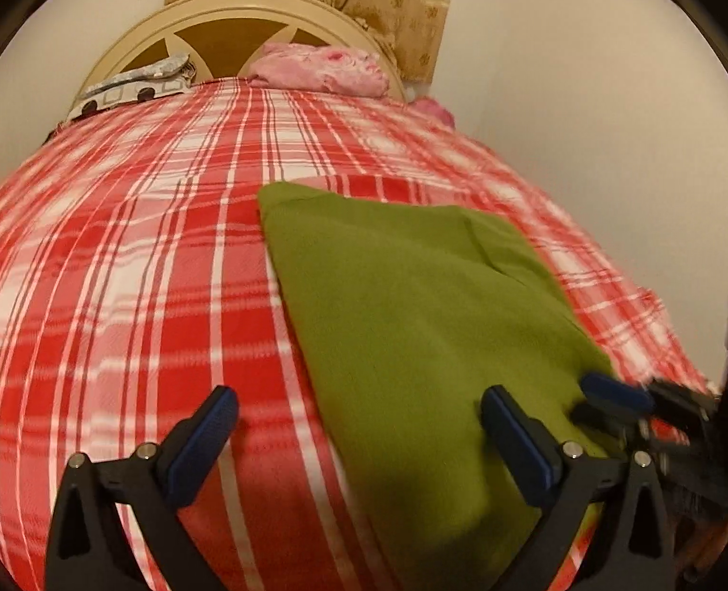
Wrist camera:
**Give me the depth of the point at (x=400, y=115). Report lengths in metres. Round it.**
0.77

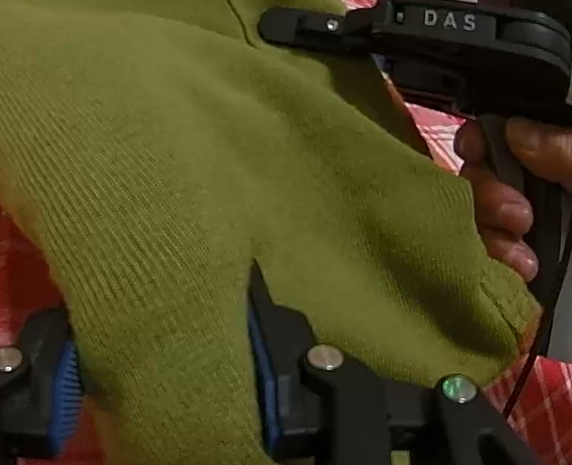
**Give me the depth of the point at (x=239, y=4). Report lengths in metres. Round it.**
0.20

